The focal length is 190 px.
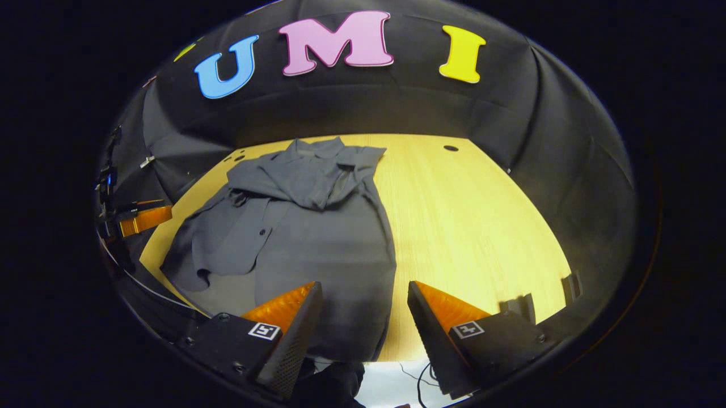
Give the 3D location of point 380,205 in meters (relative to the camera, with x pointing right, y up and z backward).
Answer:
(0.032, 0.007, -0.344)

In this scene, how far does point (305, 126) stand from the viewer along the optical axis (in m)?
0.627

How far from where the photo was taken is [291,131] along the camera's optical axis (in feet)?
2.128

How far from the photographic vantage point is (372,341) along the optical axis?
0.513 ft

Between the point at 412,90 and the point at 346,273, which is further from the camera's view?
the point at 412,90

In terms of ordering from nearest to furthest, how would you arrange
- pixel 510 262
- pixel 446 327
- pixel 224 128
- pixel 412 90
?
pixel 446 327
pixel 510 262
pixel 412 90
pixel 224 128

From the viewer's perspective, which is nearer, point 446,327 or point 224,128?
point 446,327

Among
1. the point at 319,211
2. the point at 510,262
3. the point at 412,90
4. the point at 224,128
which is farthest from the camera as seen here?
the point at 224,128

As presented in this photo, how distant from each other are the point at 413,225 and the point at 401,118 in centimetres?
50.9

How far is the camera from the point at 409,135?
65.1cm

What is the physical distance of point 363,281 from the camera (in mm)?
223

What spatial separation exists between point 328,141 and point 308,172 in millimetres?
224

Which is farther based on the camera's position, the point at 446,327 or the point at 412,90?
the point at 412,90

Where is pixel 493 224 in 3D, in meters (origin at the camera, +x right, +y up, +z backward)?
(0.250, -0.035, -0.286)

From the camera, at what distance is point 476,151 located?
544 mm

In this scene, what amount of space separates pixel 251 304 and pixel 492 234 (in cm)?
41.1

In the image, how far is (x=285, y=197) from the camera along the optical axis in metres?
0.368

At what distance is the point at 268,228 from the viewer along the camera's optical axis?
30.2 centimetres

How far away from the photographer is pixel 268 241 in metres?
0.281

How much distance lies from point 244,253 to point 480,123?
0.879 m

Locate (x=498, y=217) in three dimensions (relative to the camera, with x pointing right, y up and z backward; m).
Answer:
(0.276, -0.020, -0.301)

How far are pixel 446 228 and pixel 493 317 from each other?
0.238 m

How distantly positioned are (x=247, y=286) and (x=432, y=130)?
0.778 meters
